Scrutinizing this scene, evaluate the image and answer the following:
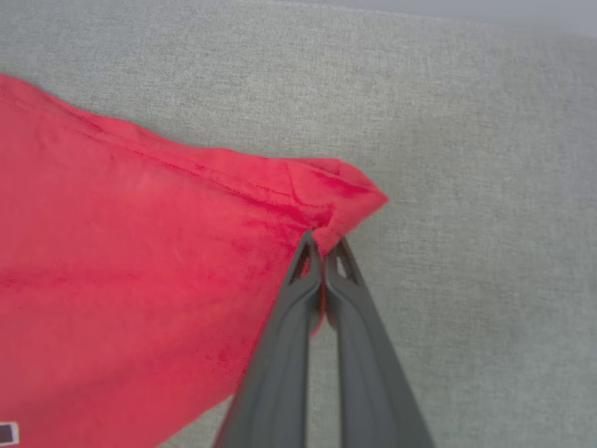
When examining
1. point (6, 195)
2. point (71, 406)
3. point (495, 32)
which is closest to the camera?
point (71, 406)

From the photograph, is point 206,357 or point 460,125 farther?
point 460,125

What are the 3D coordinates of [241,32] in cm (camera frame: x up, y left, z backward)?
(12.7, 3.7, -19.9)

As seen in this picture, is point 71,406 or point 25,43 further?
point 25,43

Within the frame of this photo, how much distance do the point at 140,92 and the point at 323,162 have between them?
0.12m

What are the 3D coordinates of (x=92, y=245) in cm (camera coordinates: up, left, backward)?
(-1.1, 11.0, -16.7)

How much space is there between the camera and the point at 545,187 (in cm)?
17.3

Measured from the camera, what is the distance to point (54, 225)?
0.17m

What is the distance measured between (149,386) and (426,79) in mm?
236

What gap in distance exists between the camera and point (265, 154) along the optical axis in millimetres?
179

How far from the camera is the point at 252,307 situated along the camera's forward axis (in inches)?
6.32

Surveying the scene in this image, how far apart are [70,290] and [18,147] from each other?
0.09m

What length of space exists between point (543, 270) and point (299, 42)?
207 millimetres

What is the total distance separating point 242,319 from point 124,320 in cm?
5.9

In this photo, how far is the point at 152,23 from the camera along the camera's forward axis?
20.2cm

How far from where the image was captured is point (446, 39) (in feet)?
0.65

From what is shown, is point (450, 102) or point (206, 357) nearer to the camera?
point (206, 357)

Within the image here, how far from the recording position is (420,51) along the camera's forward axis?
194mm

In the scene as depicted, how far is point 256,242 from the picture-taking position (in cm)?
16.7

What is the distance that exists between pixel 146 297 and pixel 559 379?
0.767 ft

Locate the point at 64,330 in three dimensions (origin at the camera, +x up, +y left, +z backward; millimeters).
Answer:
(-53, 117, -156)

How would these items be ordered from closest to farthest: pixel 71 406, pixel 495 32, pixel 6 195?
1. pixel 71 406
2. pixel 6 195
3. pixel 495 32

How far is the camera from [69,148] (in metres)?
0.18
